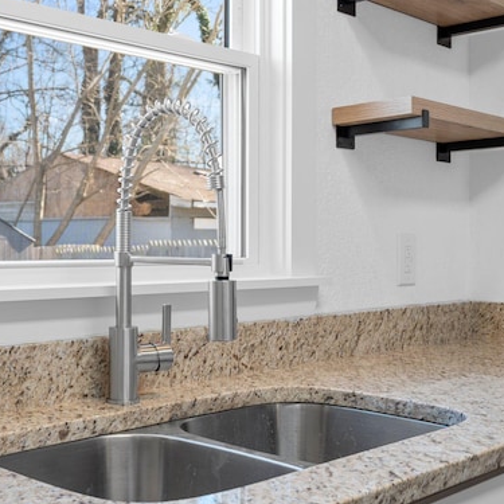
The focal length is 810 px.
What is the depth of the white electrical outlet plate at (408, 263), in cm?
213.3
